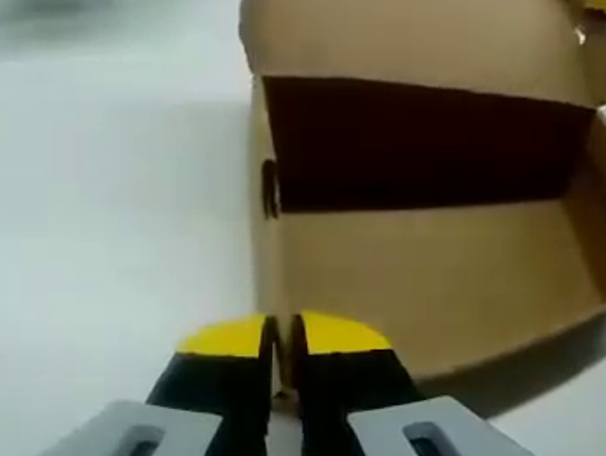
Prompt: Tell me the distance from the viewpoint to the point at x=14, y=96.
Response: 10.2 inches

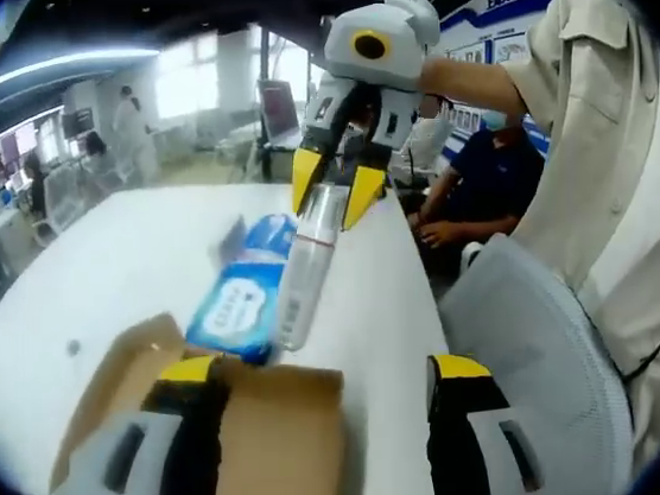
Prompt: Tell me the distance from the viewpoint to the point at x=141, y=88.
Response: 126.9 inches

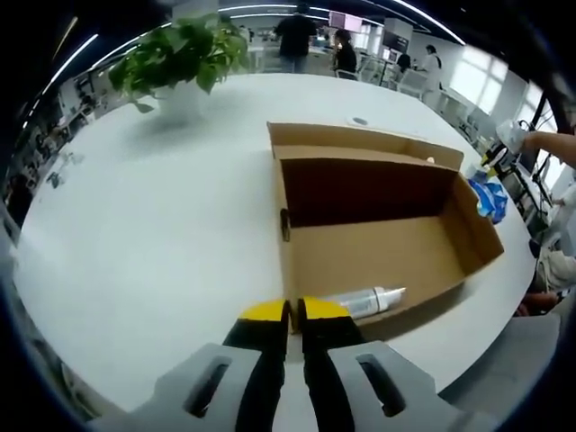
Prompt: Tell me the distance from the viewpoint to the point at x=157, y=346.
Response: 5.2 inches

